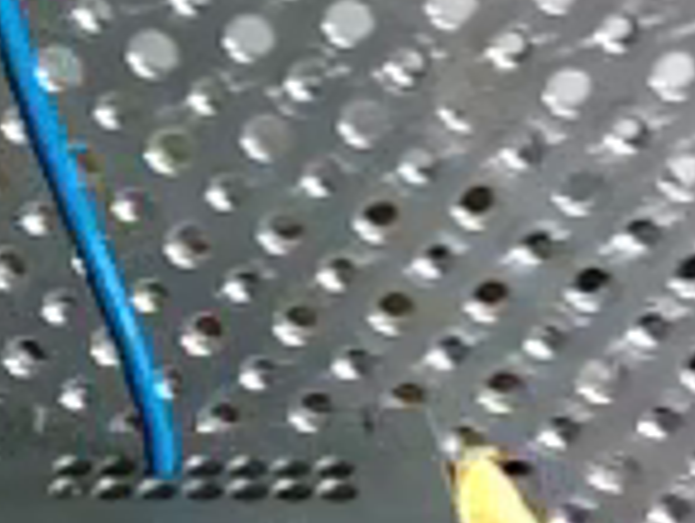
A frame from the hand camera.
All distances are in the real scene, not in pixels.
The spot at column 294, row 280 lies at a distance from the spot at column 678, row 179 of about 7.9 centimeters.
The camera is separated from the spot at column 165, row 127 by 29.4 centimeters.
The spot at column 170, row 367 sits 30.8 centimeters from the camera.
